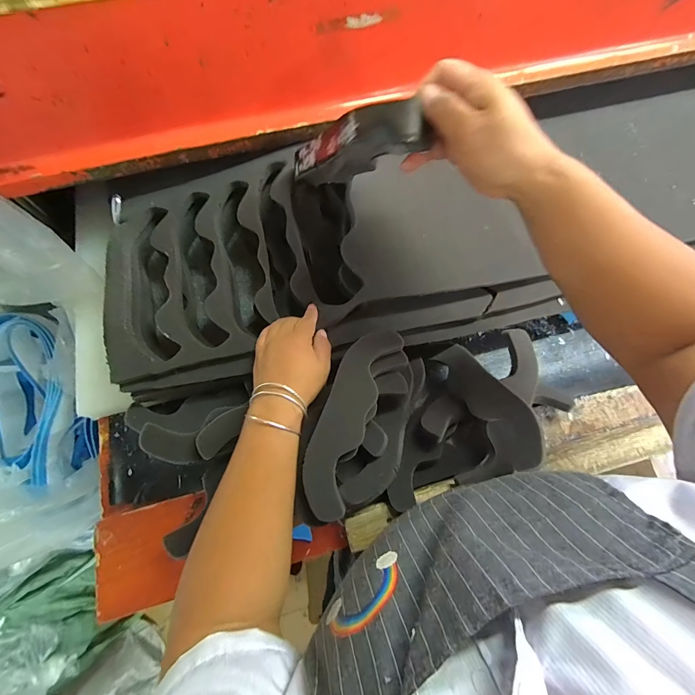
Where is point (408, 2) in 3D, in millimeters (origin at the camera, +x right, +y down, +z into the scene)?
(66, -377, 364)

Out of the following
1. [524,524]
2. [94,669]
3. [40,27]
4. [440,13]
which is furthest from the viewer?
[94,669]

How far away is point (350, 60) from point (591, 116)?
40.6 cm

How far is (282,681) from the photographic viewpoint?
22.4 cm

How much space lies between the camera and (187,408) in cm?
46.4

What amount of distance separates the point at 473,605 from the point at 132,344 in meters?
0.428

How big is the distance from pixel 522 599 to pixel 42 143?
24.39 inches

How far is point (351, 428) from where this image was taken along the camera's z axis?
37.1 centimetres

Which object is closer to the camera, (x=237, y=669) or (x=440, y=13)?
(x=237, y=669)

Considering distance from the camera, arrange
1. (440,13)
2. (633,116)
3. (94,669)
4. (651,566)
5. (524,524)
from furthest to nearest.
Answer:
(94,669)
(633,116)
(440,13)
(524,524)
(651,566)

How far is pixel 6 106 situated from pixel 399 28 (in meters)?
0.439

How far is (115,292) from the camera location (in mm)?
427

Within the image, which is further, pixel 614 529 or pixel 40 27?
pixel 40 27

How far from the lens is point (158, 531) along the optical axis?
1.417ft

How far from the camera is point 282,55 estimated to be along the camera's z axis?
37.7cm

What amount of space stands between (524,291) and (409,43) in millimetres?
335

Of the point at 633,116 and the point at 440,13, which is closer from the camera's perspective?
the point at 440,13

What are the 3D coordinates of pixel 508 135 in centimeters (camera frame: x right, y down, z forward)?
(11.9, -15.7, 24.7)

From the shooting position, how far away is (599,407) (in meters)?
0.483

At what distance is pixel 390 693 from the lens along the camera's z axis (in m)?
0.171

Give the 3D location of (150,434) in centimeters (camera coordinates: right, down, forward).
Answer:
(-22.0, 9.8, 37.8)

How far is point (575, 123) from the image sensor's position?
0.524 meters

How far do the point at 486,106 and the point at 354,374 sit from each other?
26.9 cm
